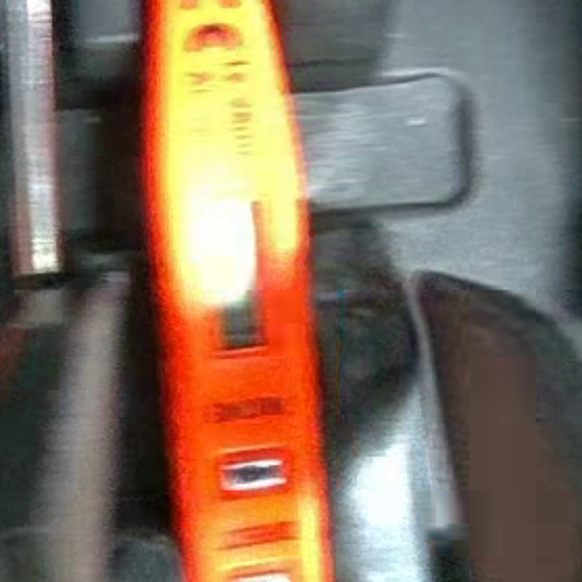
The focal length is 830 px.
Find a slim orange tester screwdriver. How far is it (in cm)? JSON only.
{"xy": [228, 209], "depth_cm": 9.8}
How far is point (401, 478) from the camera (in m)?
0.110
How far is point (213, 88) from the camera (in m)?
0.097
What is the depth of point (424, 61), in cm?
11.6
